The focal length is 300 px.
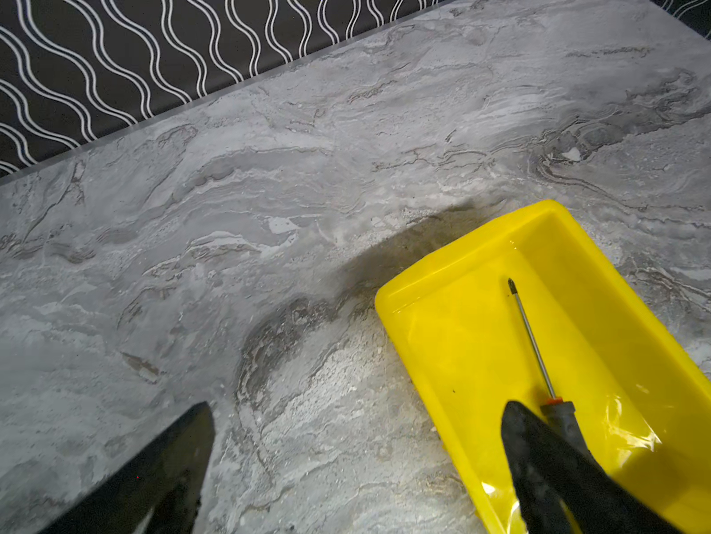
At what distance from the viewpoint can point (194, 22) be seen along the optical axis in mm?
377

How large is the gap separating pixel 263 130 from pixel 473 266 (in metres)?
0.309

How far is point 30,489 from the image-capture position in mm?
269

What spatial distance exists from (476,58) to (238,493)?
1.818 ft

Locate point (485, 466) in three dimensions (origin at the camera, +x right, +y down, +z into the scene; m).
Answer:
(0.108, 0.153, 0.250)

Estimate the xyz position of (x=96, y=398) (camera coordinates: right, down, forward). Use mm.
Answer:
(-244, 115, 290)

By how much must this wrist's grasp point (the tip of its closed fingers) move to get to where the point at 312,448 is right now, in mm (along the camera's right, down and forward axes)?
(-38, 99, 170)

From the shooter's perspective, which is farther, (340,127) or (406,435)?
(340,127)

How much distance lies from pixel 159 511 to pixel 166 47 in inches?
19.19

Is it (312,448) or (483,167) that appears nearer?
(312,448)

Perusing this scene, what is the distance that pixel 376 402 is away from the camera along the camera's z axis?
0.275 m

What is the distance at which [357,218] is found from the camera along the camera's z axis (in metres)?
0.340

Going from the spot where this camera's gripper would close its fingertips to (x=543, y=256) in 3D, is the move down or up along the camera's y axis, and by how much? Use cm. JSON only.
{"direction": "up", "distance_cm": 5.8}

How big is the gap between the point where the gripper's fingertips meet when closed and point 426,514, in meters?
0.211

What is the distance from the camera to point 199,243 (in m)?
0.341

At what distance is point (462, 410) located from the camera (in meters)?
0.264

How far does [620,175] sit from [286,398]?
0.434 meters

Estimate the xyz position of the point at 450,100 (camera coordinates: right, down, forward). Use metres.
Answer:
(0.128, -0.210, 0.392)

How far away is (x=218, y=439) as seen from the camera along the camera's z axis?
0.895ft

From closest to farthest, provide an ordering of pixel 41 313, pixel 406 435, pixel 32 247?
pixel 406 435 < pixel 41 313 < pixel 32 247

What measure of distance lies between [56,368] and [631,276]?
58.2cm

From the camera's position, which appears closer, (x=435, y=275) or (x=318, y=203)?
(x=435, y=275)

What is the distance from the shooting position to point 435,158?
14.27 inches

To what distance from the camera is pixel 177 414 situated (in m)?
0.281

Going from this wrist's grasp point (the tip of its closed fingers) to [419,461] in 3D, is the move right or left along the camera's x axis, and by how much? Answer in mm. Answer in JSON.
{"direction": "right", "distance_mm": 54}

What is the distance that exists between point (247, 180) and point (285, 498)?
309 mm

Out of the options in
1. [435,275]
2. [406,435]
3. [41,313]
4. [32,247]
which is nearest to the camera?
[435,275]
